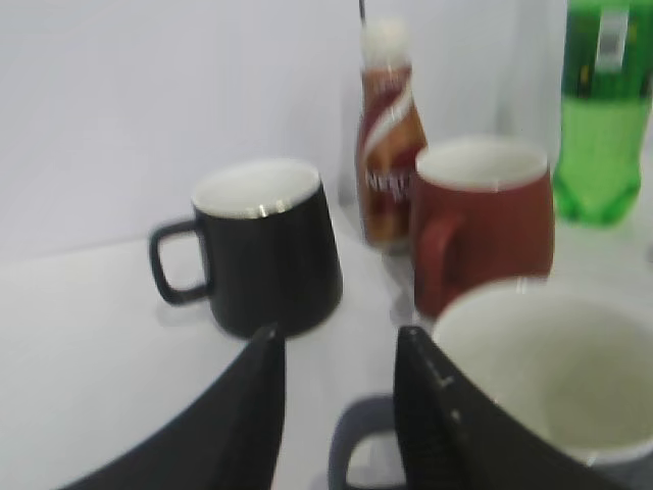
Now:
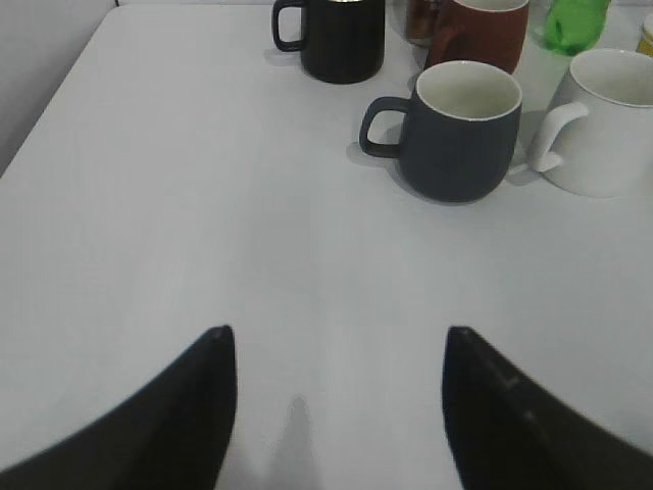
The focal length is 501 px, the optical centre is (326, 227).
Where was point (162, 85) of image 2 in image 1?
out of view
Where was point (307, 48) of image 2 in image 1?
[217, 294]
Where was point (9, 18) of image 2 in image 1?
out of view
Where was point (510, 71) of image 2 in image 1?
[545, 274]
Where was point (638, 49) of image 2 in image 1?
out of view
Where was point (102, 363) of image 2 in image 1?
out of view
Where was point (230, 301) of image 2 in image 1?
out of view
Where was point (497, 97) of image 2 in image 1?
[610, 351]
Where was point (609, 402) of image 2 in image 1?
out of view
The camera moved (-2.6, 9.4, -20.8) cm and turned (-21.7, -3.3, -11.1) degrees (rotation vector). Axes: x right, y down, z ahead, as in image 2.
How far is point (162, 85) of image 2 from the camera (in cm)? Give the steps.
Match in image 1: out of view, so can't triangulate
Estimated depth ≈ 51.8 cm
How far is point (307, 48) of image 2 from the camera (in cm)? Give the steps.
Match in image 1: (217, 294)
Lens distortion: small
Corrected for the turn = (217, 294) rotated by (21.7, 3.3, 11.1) degrees = (252, 83)
Shift in x = 252 − 307 = -55 px
Pixels from centre = 252 − 326 = -74 px
Depth = (focal length × move right − pixels from centre × move ahead) / shift = (501 × (-2.6) − (-74) × (-20.8)) / (-55) = (-1302.6 − 1539.2) / (-55) = -2841.8 / (-55) = 51.7 cm
